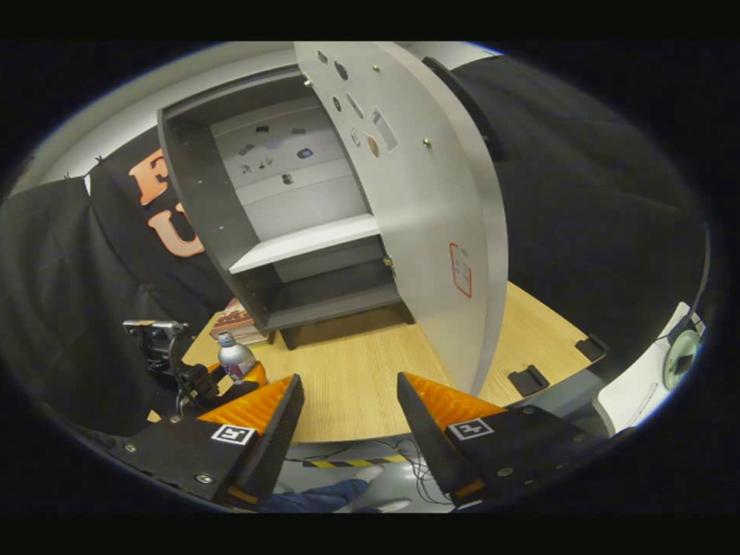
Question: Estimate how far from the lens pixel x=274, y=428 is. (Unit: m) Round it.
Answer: 0.07

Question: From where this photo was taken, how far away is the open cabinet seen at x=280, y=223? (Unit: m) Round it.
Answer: 0.82

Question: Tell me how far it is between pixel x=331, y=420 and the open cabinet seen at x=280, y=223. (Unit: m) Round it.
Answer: 0.76

